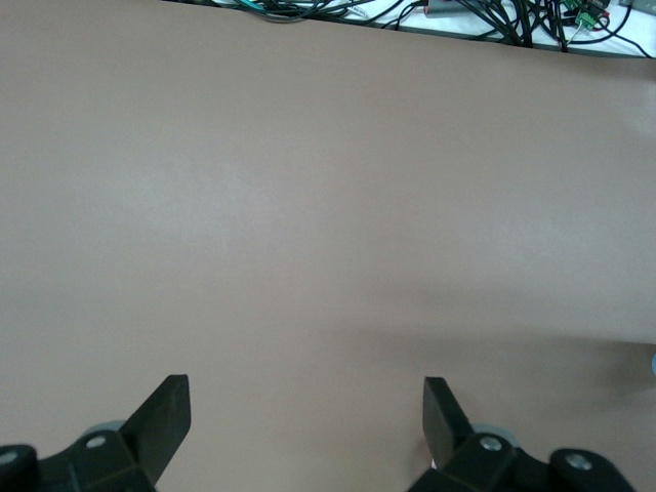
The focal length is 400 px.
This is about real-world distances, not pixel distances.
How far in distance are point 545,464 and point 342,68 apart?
604mm

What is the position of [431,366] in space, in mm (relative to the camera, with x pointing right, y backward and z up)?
(154, -611, -179)

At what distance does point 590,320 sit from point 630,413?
158mm

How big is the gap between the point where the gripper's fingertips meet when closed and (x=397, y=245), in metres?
0.464

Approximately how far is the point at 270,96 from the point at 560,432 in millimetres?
686

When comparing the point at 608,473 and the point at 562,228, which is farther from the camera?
the point at 562,228

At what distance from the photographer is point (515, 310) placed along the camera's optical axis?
0.612 m

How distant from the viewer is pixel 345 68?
60.5cm

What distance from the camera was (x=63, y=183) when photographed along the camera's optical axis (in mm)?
603

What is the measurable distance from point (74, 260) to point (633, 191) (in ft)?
2.858

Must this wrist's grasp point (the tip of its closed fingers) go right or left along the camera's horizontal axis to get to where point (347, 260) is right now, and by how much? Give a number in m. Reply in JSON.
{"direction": "right", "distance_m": 0.036}

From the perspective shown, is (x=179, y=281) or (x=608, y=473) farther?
(x=179, y=281)

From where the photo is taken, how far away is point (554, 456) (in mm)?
100

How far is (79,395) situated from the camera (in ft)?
1.992

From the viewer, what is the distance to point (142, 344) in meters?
0.607

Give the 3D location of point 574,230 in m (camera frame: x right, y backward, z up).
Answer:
(0.377, -0.611, 0.032)

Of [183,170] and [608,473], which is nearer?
[608,473]

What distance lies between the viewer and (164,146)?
0.604m

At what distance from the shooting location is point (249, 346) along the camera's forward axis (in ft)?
1.998

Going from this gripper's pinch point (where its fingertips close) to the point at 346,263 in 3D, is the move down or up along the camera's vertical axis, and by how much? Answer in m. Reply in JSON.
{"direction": "up", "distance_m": 0.042}

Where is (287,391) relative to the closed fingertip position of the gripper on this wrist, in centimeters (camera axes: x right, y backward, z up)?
(-5.7, -44.6, -15.4)

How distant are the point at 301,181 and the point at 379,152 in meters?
0.127

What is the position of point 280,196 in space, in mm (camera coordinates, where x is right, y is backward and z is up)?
(-78, -607, 83)

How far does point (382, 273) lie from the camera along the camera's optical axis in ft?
2.000

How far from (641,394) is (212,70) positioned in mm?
831
